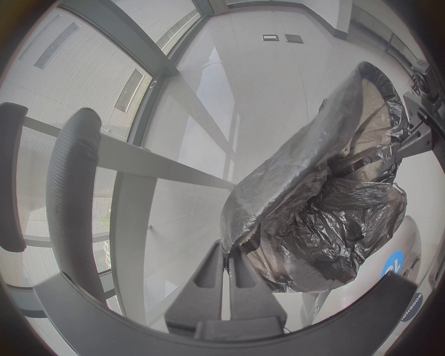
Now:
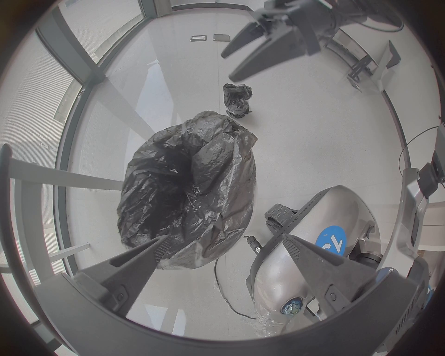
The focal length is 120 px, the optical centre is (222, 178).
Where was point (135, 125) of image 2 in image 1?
[219, 122]
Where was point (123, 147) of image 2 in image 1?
[206, 142]
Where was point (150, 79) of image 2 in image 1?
[230, 77]
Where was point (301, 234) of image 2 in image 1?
[377, 254]
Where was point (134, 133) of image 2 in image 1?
[219, 129]
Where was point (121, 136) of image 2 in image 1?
[204, 130]
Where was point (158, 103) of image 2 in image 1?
[244, 102]
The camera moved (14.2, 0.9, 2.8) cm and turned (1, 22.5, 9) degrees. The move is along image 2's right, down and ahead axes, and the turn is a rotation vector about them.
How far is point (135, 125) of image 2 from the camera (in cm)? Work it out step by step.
Same point in image 1: (219, 122)
Lens distortion: too large to triangulate
Estimated depth ≈ 43.0 cm
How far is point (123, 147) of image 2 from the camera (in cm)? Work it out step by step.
Same point in image 1: (206, 142)
Lens distortion: too large to triangulate
Estimated depth ≈ 41.4 cm
